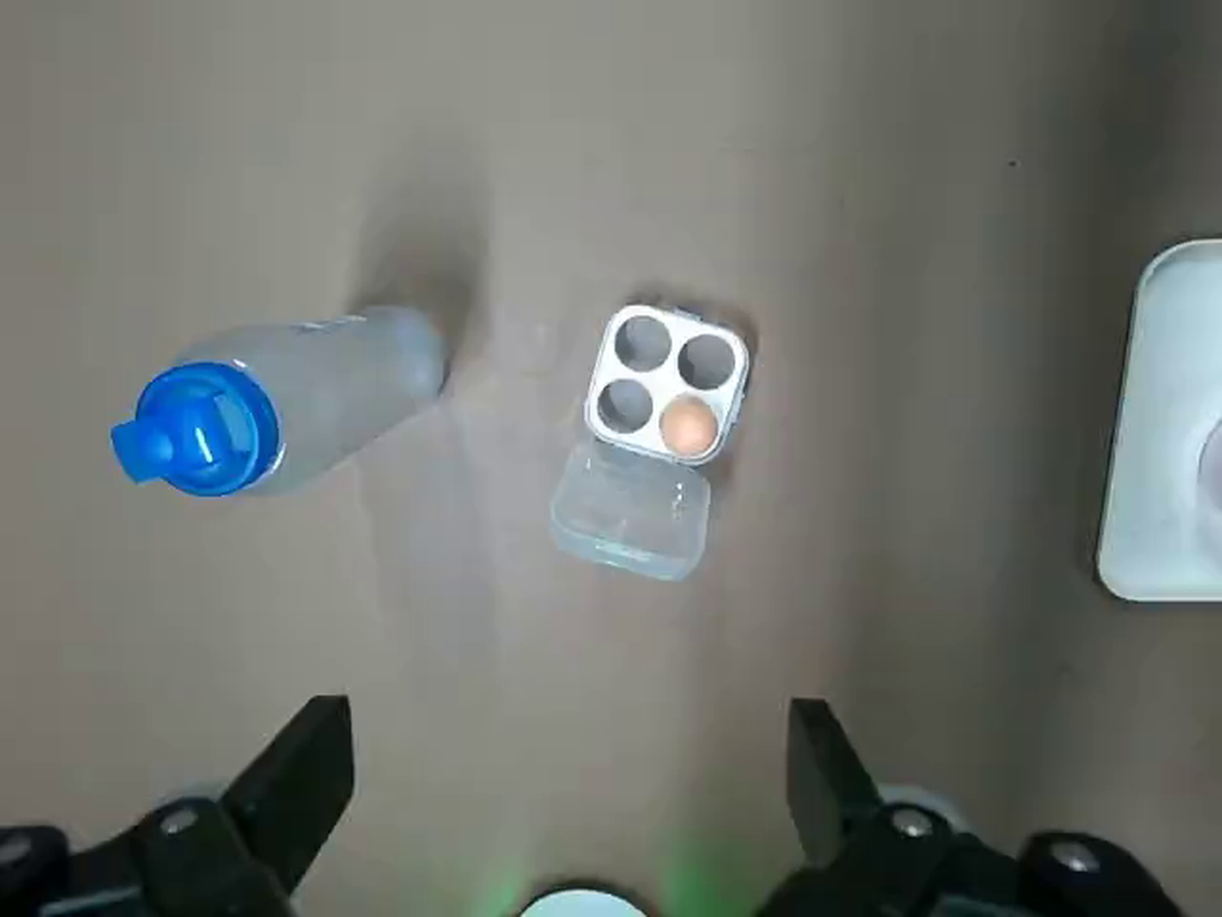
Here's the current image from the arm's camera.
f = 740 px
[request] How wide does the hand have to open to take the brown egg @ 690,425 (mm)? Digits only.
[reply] 42
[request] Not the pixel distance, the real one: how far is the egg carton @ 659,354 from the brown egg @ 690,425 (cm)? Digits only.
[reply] 6.0
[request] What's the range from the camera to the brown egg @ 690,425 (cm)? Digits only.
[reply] 51.4
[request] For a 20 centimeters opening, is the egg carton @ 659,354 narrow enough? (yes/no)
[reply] Yes.
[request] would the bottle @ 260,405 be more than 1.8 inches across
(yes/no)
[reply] Yes.
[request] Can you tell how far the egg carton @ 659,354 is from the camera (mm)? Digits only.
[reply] 535
